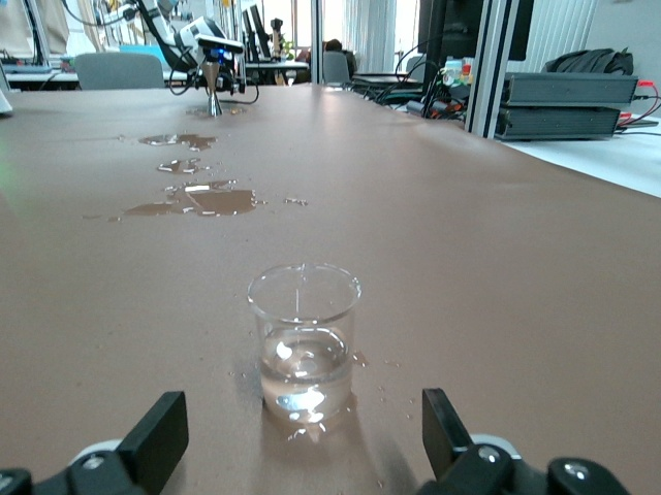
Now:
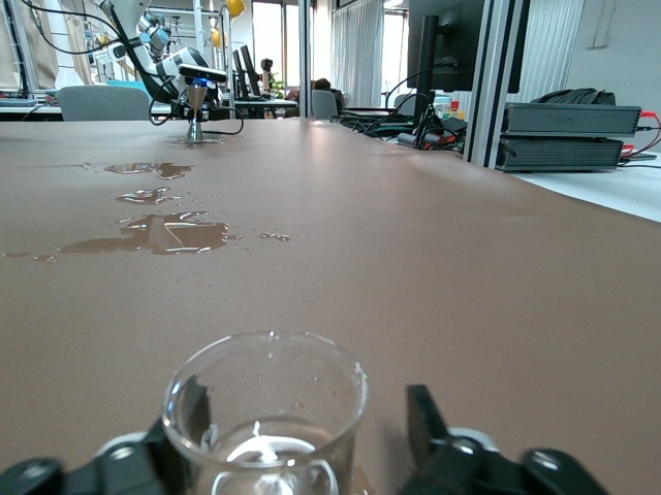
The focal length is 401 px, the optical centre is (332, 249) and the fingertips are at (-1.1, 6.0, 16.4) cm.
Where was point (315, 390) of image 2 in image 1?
[330, 308]
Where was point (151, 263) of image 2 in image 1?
[197, 223]
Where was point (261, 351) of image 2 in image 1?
[295, 277]
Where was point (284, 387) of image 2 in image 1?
[310, 307]
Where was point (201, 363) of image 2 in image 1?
[256, 286]
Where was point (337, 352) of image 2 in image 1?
[344, 274]
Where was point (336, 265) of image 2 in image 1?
[347, 225]
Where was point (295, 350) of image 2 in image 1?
[317, 276]
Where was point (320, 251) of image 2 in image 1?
[334, 213]
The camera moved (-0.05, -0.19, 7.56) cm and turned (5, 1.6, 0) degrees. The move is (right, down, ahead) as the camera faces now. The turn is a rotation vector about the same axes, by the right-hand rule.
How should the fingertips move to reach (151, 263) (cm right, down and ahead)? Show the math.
Match in image 1: (197, 223)
Lens distortion: small
Corrected for the turn = (197, 223) rotated by (-5, -1.6, 0) degrees = (185, 258)
Shift in x = 185 − 151 = 34 px
Pixels from centre = 185 − 332 = -147 px
Depth = (focal length × move right − pixels from centre × move ahead) ÷ shift = (401 × (-0.05) − (-147) × 7.56) ÷ 34 = (-20.05 − (-1111.32)) ÷ 34 = 1091.27 ÷ 34 = 32.1 cm
Right of the camera = (x − centre x) × depth ÷ focal length = (151 − 332) × 32.1 ÷ 401 = -14.5 cm
Down from the camera = (y − centre y) × depth ÷ focal length = (263 − 249) × 32.1 ÷ 401 = 1.1 cm
From the fingertips = (right, down, depth) − fingertips = (-14.5, 1.1, 32.1) − (-1.1, 6.0, 16.4) = (-13.4, -4.9, 15.7) cm
Between the fingers? no
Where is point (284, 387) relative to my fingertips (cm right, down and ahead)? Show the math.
Match in image 1: (310, 307)
Lens distortion: small
Corrected for the turn = (310, 307) rotated by (-5, -1.6, 0) degrees = (298, 343)
Shift in y = 343 − 387 = -44 px
Pixels from centre = 343 − 249 = 94 px
Depth = (focal length × move down − pixels from centre × move ahead) ÷ shift = (401 × (-0.19) − 94 × 7.56) ÷ (-44) = (-76.19 − 710.64) ÷ (-44) = -786.83 ÷ (-44) = 17.9 cm
Right of the camera = (x − centre x) × depth ÷ focal length = (284 − 332) × 17.9 ÷ 401 = -2.1 cm
Down from the camera = (y − centre y) × depth ÷ focal length = (387 − 249) × 17.9 ÷ 401 = 6.2 cm
From the fingertips = (right, down, depth) − fingertips = (-2.1, 6.2, 17.9) − (-1.1, 6.0, 16.4) = (-1.0, 0.2, 1.5) cm
Between the fingers? maybe
